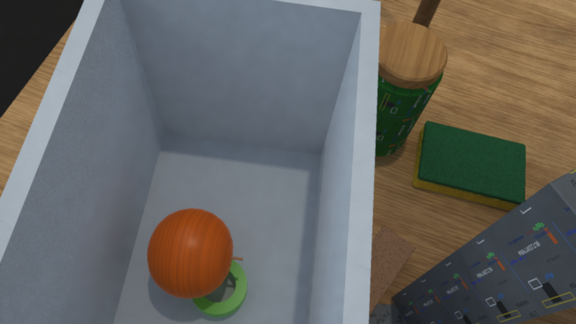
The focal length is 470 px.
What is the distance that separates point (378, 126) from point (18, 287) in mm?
336

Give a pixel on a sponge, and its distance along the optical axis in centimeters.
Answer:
(470, 166), 50.6 centimeters

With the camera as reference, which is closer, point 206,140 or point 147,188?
point 147,188

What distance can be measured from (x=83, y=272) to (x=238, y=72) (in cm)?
20.0

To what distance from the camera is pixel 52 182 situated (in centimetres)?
28.1

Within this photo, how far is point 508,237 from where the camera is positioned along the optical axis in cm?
25.9

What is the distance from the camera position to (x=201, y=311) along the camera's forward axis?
0.438 metres

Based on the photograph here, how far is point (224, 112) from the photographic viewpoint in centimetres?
46.8

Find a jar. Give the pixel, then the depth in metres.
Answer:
(405, 80), 0.407 metres

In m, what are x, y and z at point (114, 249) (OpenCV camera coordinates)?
(-0.149, 0.075, 0.408)

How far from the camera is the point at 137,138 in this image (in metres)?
0.430

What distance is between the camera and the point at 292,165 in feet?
1.692

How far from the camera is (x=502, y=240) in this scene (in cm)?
26.5

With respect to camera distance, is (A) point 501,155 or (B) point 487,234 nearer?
(B) point 487,234

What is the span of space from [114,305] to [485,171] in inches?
15.45

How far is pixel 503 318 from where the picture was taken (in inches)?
11.67

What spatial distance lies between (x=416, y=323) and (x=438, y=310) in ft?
0.199

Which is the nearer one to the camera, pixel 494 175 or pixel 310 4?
pixel 310 4

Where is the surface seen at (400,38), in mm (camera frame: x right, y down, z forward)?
(101, -111, 424)
